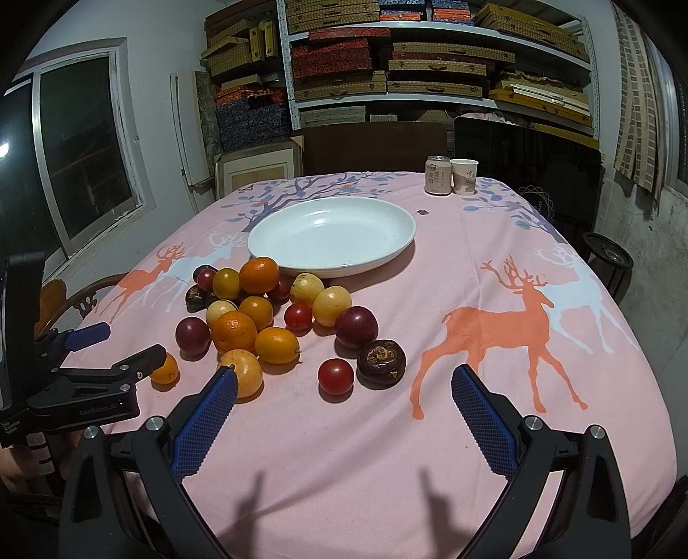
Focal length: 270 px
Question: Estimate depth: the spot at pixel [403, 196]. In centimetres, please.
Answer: 58.1 cm

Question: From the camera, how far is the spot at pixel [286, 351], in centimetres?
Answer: 22.6 cm

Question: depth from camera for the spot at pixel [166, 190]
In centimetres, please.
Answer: 123.5 cm

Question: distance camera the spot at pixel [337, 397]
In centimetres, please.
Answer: 20.7 cm

